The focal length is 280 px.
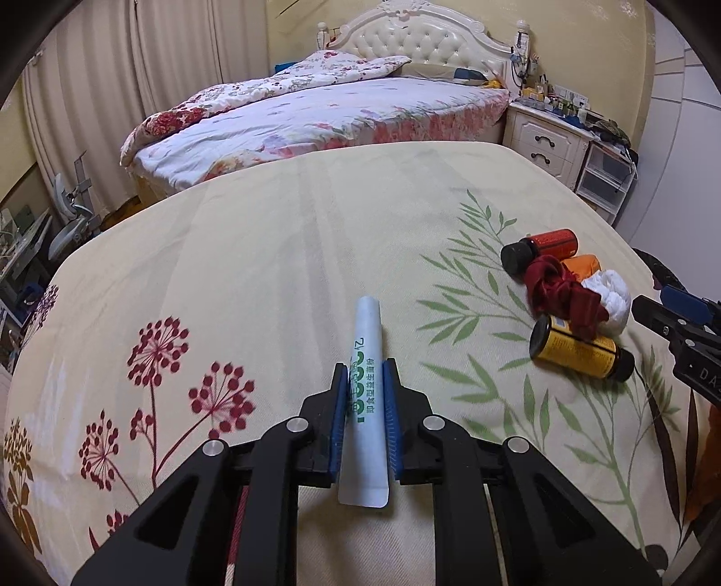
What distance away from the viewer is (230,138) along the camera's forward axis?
1.492ft

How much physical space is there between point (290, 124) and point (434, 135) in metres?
0.49

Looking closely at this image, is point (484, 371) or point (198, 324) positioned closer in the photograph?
point (484, 371)

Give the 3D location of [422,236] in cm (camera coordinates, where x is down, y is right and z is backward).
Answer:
(-4.9, 4.2, -19.7)

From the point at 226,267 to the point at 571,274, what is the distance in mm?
237

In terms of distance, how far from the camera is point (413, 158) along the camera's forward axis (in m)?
0.29

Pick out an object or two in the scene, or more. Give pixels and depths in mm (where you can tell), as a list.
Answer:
- floral tablecloth [280, 253]: 192 mm
- fan [75, 217]

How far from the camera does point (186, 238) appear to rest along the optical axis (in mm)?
217

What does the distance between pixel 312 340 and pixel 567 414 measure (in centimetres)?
14.3

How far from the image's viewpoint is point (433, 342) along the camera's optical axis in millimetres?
141

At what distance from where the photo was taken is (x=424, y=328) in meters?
0.15

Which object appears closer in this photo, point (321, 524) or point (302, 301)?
point (321, 524)

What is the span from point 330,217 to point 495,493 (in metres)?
0.21

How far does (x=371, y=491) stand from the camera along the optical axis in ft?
0.27

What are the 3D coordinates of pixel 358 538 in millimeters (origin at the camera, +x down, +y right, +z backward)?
(95, -2, -82)

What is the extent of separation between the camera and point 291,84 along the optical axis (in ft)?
3.13

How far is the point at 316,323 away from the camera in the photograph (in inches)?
5.98

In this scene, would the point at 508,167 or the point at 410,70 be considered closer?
the point at 508,167
